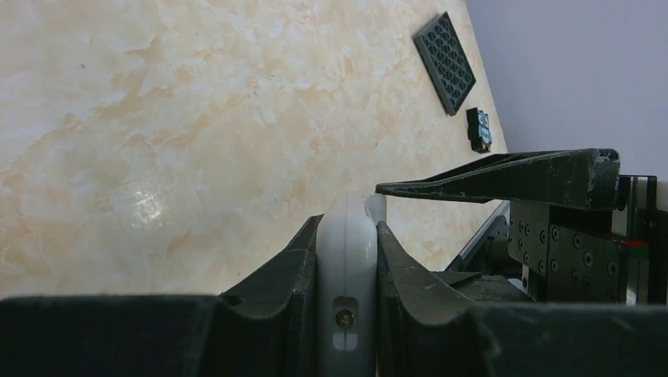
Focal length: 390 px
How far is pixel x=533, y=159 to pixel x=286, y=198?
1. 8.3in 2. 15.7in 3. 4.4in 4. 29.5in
1

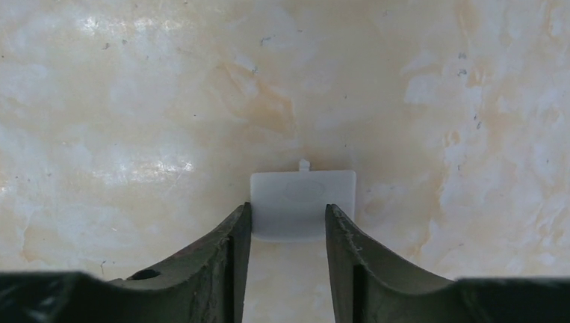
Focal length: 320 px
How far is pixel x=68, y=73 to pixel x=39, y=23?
0.7in

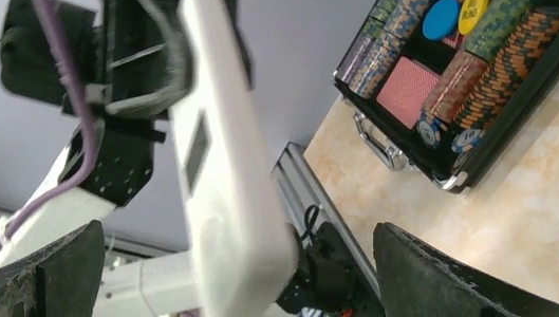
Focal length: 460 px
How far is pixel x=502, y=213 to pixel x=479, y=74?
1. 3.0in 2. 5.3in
2

